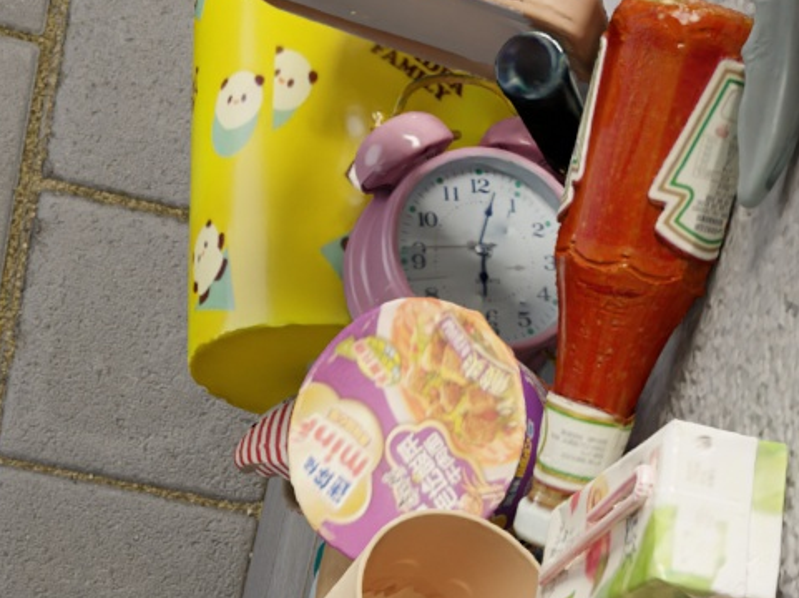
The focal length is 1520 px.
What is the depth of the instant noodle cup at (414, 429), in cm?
65.4
